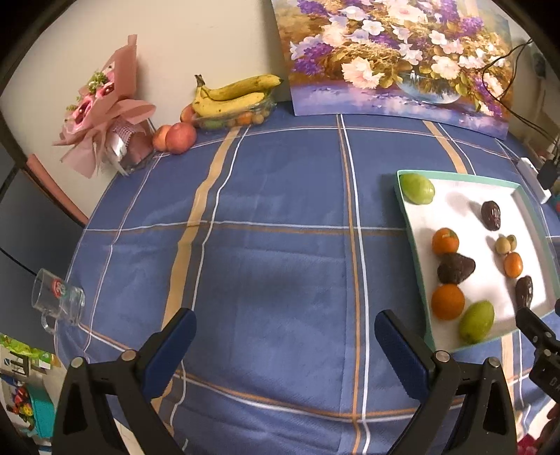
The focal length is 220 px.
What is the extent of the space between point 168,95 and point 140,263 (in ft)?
1.563

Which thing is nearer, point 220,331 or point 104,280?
point 220,331

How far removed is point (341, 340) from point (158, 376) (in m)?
0.175

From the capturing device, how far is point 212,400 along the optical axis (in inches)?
7.01

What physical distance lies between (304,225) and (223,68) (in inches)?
17.84

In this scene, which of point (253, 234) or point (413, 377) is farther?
point (253, 234)

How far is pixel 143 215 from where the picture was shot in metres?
0.344

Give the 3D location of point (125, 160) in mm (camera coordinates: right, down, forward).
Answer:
(-398, -214, 401)

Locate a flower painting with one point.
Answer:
(395, 56)

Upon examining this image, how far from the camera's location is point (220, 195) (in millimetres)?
318

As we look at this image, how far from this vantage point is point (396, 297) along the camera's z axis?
202mm

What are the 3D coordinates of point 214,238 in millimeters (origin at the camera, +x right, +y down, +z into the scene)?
(-93, -10, 280)

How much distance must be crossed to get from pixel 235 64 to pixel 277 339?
0.562 metres

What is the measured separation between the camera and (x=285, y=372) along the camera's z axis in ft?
0.612

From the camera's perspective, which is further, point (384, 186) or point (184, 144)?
point (184, 144)

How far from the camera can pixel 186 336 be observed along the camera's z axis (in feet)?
0.296

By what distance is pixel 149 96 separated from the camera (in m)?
0.416

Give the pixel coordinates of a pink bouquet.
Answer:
(101, 109)

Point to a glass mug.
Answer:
(58, 297)

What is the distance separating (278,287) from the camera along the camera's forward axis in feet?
0.765
